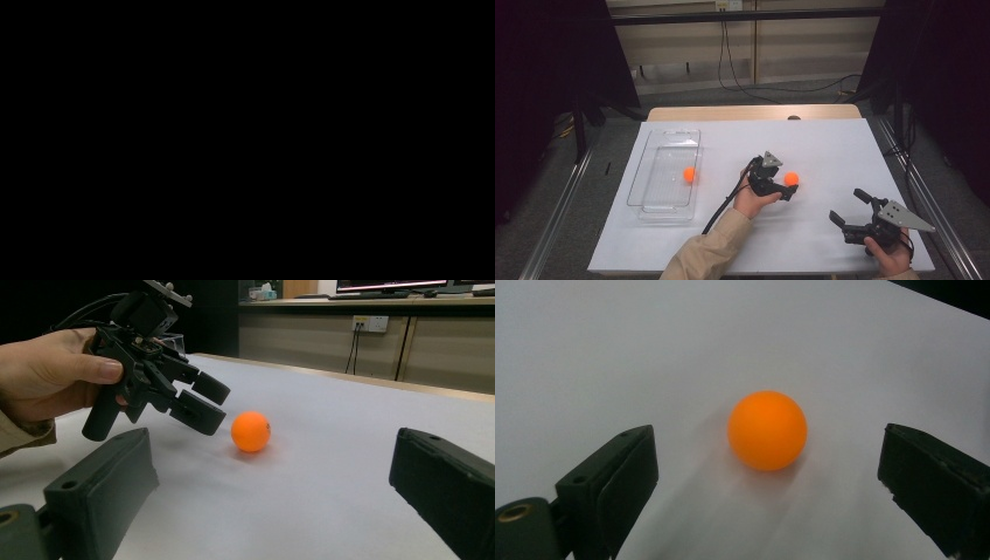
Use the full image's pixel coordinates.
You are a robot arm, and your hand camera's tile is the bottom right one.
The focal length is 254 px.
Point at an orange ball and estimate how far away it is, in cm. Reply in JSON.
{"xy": [767, 429], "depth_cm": 11.3}
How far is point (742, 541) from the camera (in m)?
0.12
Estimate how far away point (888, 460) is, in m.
0.08
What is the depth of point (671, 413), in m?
0.15
